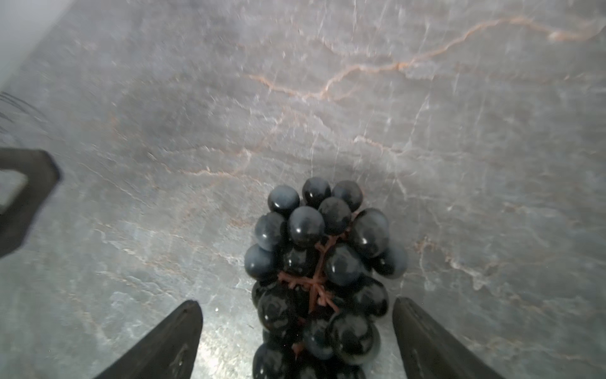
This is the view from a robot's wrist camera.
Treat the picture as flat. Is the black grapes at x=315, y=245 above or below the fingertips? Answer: Above.
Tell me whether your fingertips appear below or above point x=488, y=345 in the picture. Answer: Above.
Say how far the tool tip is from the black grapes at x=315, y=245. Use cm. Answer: 2.8 centimeters.
